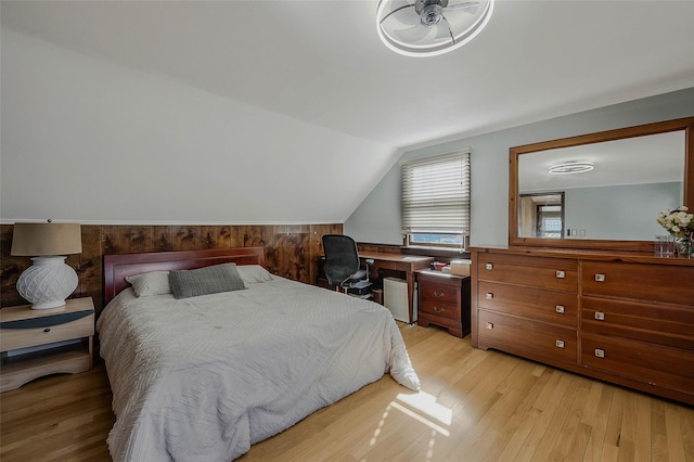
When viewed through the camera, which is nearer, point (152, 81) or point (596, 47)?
point (596, 47)

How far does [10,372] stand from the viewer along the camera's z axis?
2236 millimetres

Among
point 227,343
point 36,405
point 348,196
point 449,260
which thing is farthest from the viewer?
point 348,196

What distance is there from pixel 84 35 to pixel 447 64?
84.3 inches

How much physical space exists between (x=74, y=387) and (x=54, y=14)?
8.06ft

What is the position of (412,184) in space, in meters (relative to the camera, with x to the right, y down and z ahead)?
(0.89, -0.62, 4.08)

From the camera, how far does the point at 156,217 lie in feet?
10.6

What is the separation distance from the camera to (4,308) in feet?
8.18

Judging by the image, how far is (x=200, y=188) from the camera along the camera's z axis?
10.4 feet

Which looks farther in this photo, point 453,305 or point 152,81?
point 453,305

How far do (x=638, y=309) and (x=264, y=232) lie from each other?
3.82 meters

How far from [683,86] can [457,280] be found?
230cm

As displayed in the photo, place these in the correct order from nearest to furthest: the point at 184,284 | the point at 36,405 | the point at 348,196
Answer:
the point at 36,405 < the point at 184,284 < the point at 348,196

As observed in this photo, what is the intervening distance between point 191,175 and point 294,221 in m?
1.69

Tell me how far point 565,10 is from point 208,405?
2651 millimetres

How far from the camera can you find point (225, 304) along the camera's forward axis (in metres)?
2.51

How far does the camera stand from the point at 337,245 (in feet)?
11.6

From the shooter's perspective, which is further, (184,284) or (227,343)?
(184,284)

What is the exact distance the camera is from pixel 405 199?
4.16 meters

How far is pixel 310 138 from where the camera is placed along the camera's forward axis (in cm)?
323

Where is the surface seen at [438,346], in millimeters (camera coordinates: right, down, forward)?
(910, 1147, 2992)

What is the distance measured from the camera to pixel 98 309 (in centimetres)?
291

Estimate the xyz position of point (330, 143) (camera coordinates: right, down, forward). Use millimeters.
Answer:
(-192, -996, 3436)
